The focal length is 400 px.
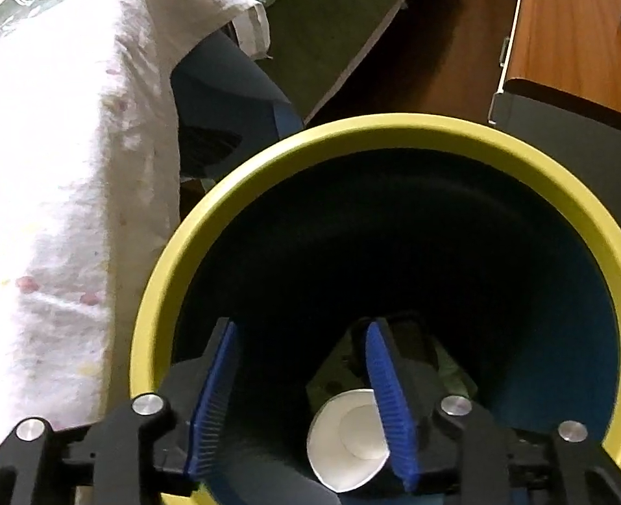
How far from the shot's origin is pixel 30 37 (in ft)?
0.841

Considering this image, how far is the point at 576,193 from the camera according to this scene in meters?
0.158

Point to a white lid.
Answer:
(346, 440)

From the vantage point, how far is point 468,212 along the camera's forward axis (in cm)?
21.4

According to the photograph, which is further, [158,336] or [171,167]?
[171,167]

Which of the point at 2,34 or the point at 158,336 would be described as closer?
the point at 158,336

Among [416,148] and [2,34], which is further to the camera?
[2,34]

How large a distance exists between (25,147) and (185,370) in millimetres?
186

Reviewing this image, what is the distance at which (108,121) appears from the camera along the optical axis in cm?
18.8

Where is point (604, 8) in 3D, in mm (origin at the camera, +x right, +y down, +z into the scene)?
(491, -390, 425)

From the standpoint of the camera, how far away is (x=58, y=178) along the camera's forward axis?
0.162 metres

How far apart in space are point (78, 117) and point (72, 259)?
0.283 feet

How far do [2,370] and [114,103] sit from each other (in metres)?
0.156

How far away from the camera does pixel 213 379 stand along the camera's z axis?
0.091 m

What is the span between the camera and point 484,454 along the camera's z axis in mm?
63

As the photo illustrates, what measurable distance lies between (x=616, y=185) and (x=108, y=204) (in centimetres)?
53.8

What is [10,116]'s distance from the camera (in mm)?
212

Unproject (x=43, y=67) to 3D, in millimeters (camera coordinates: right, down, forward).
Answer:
(-204, -138, 228)
